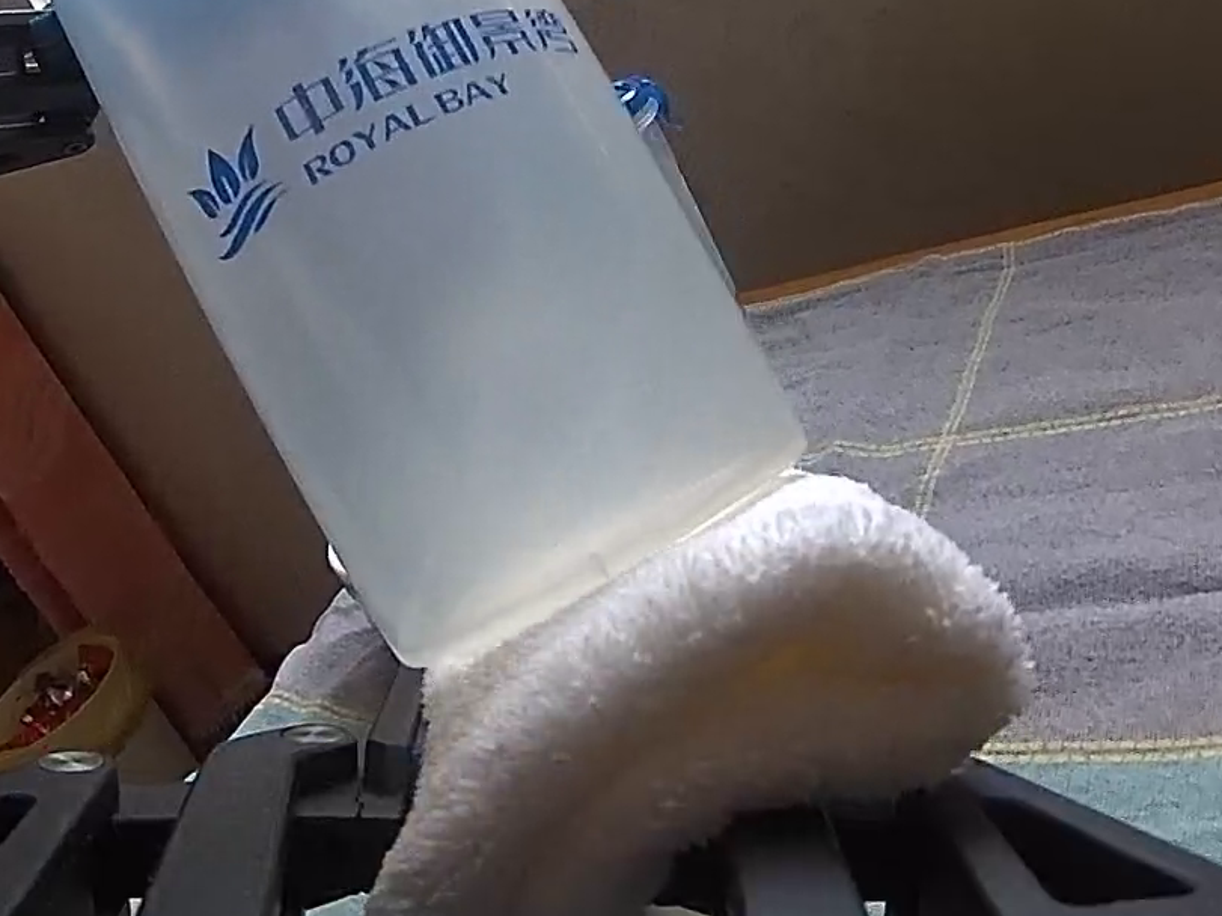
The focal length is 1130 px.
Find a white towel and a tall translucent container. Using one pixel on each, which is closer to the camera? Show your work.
White towel: at (814, 647), depth ~ 8.0 cm
Tall translucent container: at (470, 314), depth ~ 13.3 cm
Depths: 8.0 < 13.3
Closer to the camera: white towel
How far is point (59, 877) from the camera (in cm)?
7.4
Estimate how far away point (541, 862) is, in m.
0.084
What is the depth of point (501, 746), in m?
0.086
